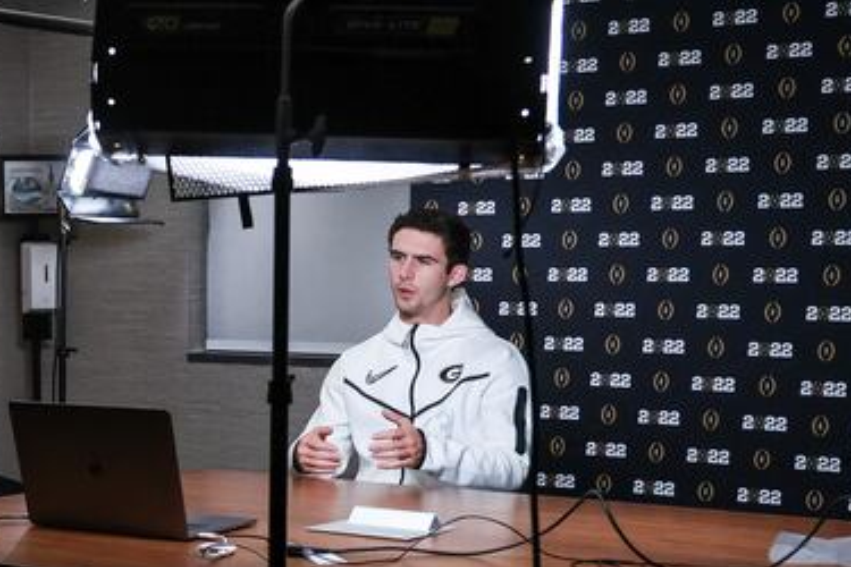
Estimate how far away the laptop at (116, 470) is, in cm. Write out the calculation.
Edge pixels: (25, 507), (255, 519)
Actual size: about 37.5 cm
Size in the image = sqrt((255 - 25)^2 + (519 - 507)^2) = 230 px
Focal length: about 1260 px
Distance from the camera = focal length * actual size / size in the image = 1260 * 37.5 / 230 = 205.4 cm
